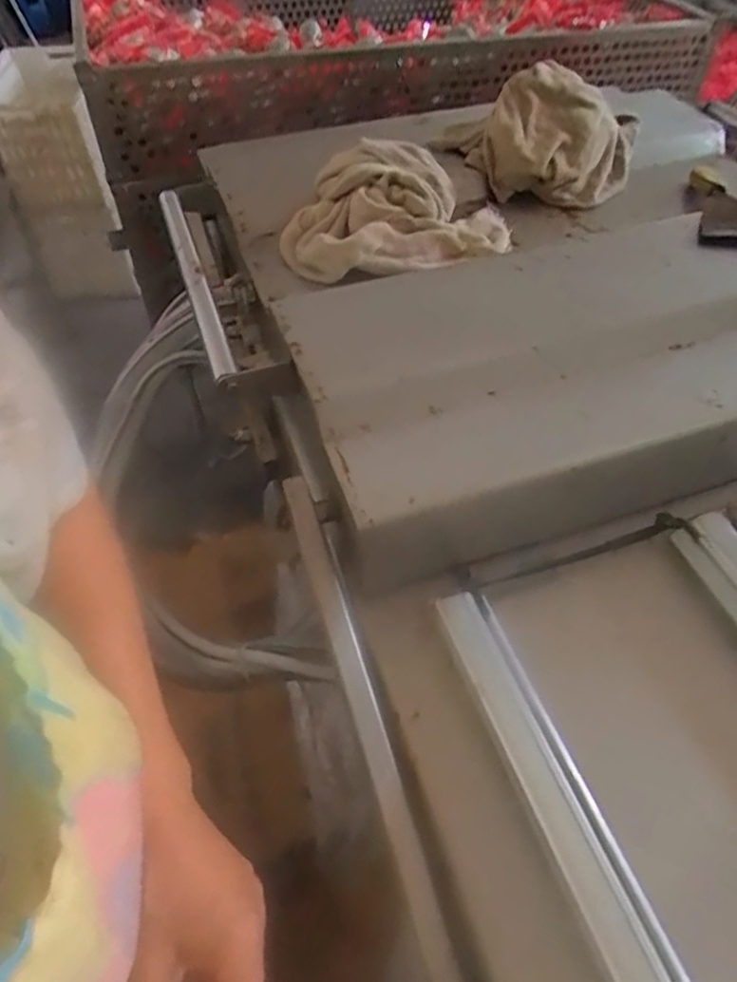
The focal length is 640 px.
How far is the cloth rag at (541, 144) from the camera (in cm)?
80.1
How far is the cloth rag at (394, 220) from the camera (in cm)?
70.8
